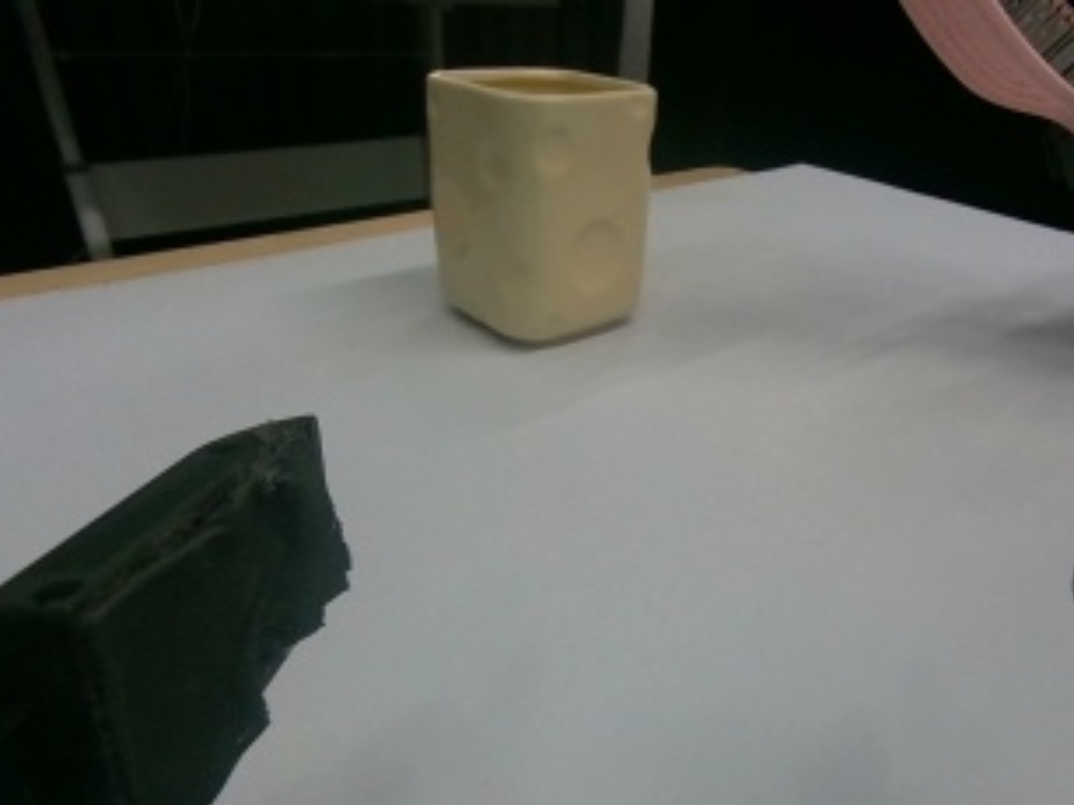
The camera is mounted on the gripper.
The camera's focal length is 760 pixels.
> Give me the width of the cup, please. Use metres. A rough figure will do.
Around 0.10 meters, I'd say.
